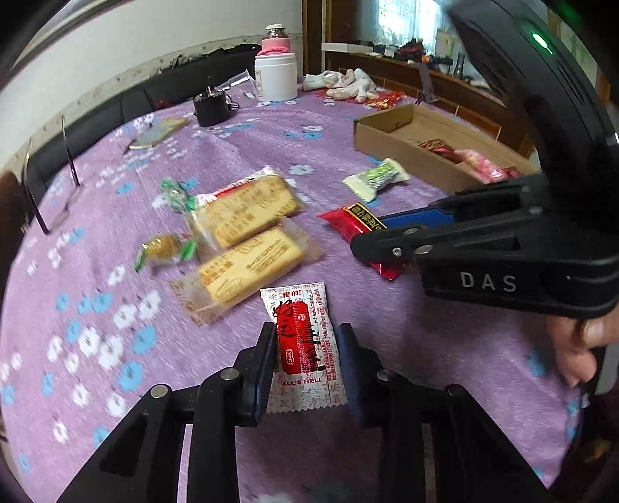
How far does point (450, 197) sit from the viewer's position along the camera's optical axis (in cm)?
12.7

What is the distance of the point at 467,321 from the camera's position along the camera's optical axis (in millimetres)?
129

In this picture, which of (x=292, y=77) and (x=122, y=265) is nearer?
(x=122, y=265)

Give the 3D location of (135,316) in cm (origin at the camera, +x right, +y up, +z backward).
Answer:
(-11.9, -3.5, -13.3)

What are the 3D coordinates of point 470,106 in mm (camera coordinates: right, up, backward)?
(670, 652, -621)

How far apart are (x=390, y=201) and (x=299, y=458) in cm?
20.5

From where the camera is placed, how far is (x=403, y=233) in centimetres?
11.0

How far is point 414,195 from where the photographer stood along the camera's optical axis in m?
0.205

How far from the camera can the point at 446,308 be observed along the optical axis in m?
0.136

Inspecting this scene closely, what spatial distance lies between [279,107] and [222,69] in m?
1.210

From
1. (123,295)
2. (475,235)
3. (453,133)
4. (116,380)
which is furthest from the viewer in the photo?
(453,133)

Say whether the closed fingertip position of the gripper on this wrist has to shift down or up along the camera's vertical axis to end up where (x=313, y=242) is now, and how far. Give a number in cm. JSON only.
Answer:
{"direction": "up", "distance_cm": 5.2}

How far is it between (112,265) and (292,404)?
0.611 ft

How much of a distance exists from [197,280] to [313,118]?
316 mm

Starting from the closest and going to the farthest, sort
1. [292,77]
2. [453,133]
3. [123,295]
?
[123,295] < [453,133] < [292,77]

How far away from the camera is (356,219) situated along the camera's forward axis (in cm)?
15.1

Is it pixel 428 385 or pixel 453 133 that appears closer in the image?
pixel 428 385

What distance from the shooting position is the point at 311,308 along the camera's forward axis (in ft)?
0.409

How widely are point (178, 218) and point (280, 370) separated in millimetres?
162

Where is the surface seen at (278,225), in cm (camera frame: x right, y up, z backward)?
(-2.0, 3.1, -17.5)

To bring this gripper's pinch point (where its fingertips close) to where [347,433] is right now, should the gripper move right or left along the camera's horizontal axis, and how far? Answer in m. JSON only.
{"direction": "right", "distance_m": 0.021}

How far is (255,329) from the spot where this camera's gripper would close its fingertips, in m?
0.029

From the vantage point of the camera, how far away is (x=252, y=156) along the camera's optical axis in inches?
9.63

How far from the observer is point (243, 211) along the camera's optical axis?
0.168 meters

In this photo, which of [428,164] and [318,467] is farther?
[428,164]

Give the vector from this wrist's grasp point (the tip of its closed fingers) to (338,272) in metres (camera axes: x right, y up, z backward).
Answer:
(0.022, 0.031, -0.024)

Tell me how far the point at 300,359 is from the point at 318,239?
0.091 m
